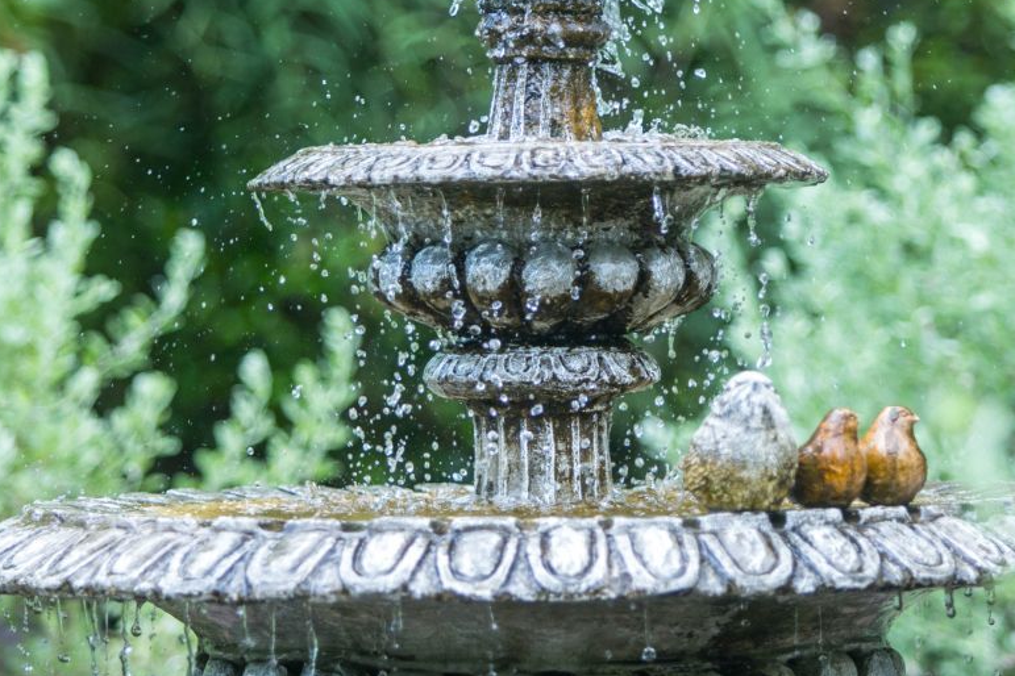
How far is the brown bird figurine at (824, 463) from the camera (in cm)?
482.0
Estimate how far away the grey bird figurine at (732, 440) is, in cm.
467.6
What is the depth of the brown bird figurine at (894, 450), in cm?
487.5
